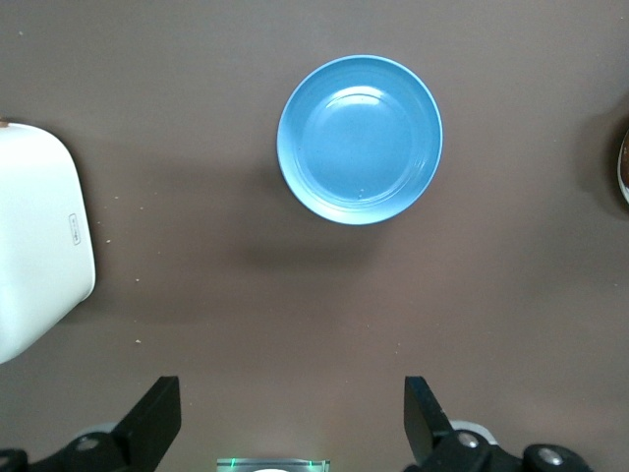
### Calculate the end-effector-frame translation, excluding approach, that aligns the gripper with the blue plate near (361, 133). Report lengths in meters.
right: 0.063 meters; up: 0.167 meters

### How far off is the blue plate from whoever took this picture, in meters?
about 0.470 meters

